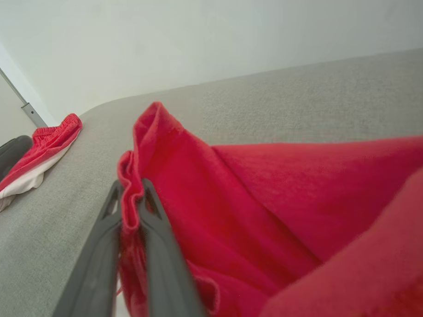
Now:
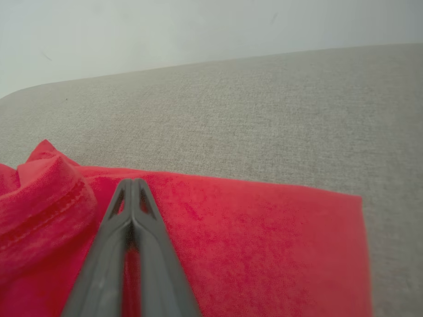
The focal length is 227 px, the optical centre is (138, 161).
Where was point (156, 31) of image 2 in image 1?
[243, 37]
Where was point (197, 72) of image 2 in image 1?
[318, 74]
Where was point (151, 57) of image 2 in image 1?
[235, 64]
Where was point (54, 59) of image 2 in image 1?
[129, 73]
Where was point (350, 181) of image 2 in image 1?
out of view
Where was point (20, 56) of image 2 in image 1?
[97, 73]
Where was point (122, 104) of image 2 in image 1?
[235, 111]
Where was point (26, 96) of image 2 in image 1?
[113, 109]
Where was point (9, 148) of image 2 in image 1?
[116, 159]
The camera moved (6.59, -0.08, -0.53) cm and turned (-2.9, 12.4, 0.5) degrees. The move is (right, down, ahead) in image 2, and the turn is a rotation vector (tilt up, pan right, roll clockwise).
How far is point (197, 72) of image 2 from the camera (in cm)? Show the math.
In image 1: (318, 74)
Lens distortion: too large to triangulate
Estimated depth ≈ 27.2 cm
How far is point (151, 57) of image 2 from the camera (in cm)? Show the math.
In image 1: (235, 64)
Lens distortion: small
Corrected for the turn = (235, 64) rotated by (2.9, -12.4, -0.5) degrees = (182, 56)
Shift in x = 182 - 151 = 31 px
Pixels from centre = 182 - 138 = 44 px
Depth = (focal length × move right - pixels from centre × move ahead) / shift = (227 × 6.59 - 44 × (-0.53)) / 31 = (1495.93 - (-23.32)) / 31 = 1519.25 / 31 = 49.0 cm
